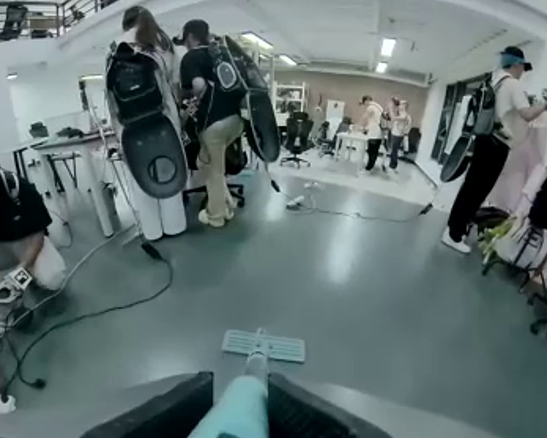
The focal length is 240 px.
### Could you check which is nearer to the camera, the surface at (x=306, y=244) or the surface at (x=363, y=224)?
the surface at (x=306, y=244)

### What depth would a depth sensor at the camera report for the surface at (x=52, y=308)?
89 cm

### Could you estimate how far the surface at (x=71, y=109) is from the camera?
473 cm

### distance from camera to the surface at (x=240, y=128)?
146 cm

